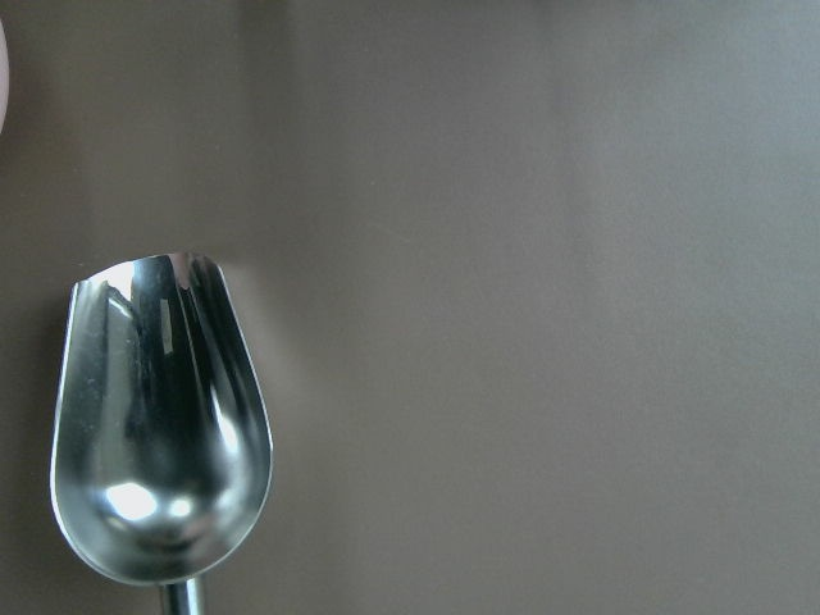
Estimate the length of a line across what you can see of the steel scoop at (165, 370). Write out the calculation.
True span ≈ 14.3 cm
Endpoints: (155, 583), (171, 254)
Span in pixels = √((171 − 155)² + (583 − 254)²) = 329 px
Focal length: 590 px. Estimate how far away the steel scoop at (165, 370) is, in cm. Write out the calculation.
Depth = focal length × true span ÷ span in pixels = 590 × 14.3 ÷ 329 = 25.6 cm
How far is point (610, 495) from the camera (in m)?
0.29
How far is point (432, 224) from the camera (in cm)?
29.1
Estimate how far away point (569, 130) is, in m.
0.29
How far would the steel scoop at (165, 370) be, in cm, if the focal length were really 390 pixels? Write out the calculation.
Depth = focal length × true span ÷ span in pixels = 390 × 14.3 ÷ 329 = 17.0 cm
